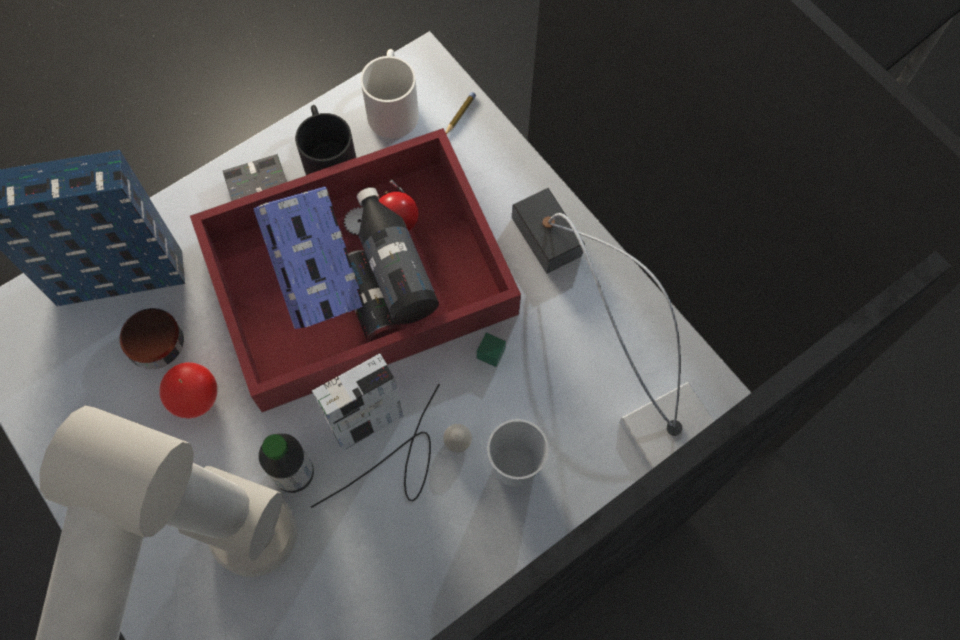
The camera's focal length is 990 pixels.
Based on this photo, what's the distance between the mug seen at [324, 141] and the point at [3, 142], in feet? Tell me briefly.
Approximately 4.1 feet.
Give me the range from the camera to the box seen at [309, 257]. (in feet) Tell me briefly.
I'd say 4.5 feet.
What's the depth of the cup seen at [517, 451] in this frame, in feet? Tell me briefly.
Approximately 4.5 feet.
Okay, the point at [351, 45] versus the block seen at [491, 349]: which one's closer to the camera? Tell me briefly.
The block seen at [491, 349], I think.
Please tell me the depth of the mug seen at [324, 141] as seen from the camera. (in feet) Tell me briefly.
Close to 5.2 feet.
